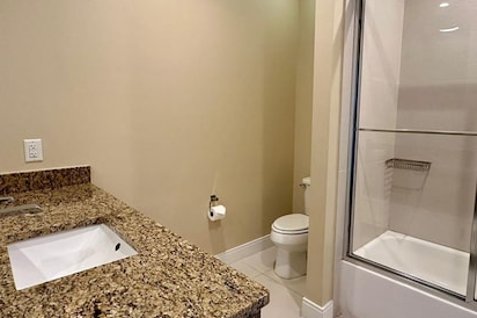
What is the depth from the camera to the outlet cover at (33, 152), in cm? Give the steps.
Edges: (33, 138), (33, 162)
True span across the line of sight ≈ 11.6 cm
Span in pixels = 162 − 138 = 24 px
Focal length ≈ 310 px
Distance from the camera = focal length × true span ÷ span in pixels = 310 × 11.6 ÷ 24 = 149.8 cm
